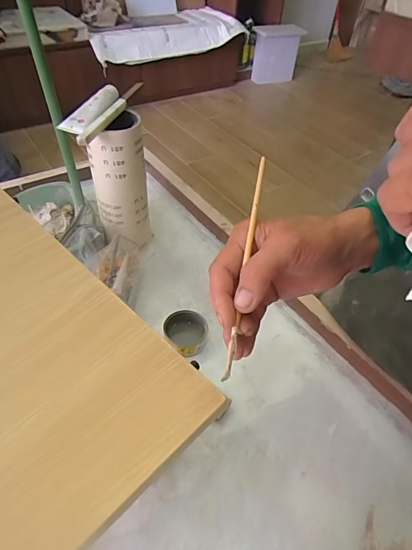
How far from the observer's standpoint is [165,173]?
3.553 ft

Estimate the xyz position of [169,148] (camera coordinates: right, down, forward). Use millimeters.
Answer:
(-200, -690, 2004)

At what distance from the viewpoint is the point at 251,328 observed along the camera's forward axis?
0.880ft

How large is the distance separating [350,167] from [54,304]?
77.76 inches

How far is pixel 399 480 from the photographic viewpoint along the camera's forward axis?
0.578 meters

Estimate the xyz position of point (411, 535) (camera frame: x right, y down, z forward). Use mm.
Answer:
(299, 377, 533)

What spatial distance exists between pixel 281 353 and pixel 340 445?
190 millimetres

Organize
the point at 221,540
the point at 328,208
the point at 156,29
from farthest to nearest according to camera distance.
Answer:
the point at 156,29 > the point at 328,208 > the point at 221,540

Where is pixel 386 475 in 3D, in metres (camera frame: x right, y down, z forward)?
(0.286, 0.317, 0.582)

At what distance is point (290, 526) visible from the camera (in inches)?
20.84

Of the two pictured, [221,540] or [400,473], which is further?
[400,473]

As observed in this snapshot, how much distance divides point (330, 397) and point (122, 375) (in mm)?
502

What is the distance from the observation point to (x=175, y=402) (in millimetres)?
275

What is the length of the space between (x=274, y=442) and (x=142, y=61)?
2.081 metres

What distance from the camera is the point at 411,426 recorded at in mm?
634

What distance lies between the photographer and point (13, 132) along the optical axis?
1868mm

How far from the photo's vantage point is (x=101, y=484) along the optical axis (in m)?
0.238

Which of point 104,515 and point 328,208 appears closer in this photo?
point 104,515

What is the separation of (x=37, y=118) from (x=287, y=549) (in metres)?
2.106

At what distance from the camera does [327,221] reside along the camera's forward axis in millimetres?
281

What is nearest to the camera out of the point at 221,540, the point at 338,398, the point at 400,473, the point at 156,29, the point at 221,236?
the point at 221,540

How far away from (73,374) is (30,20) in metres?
0.549
